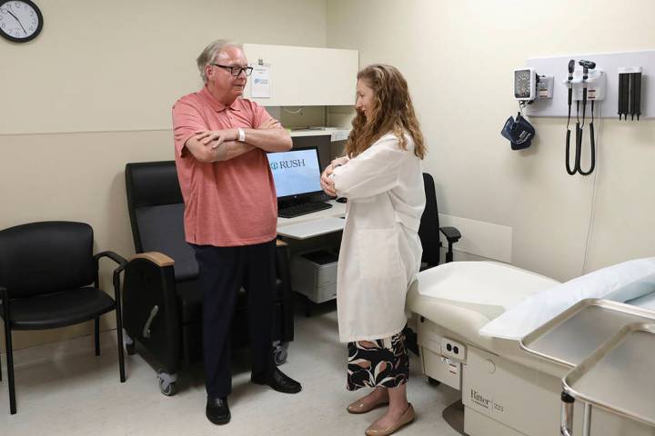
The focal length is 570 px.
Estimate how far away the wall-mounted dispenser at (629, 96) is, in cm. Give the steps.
Opposite edges: (631, 67), (630, 119)
Actual size ≈ 21.3 cm
Apparent size = √((631 − 630)² + (119 − 67)²) = 52 px
Depth = focal length × actual size / apparent size = 570 × 21.3 / 52 = 233.5 cm
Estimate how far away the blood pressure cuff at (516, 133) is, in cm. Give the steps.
Opposite edges: (508, 117), (529, 147)
Actual size ≈ 17.2 cm
Apparent size = √((529 − 508)² + (147 − 117)²) = 37 px
Depth = focal length × actual size / apparent size = 570 × 17.2 / 37 = 265.0 cm
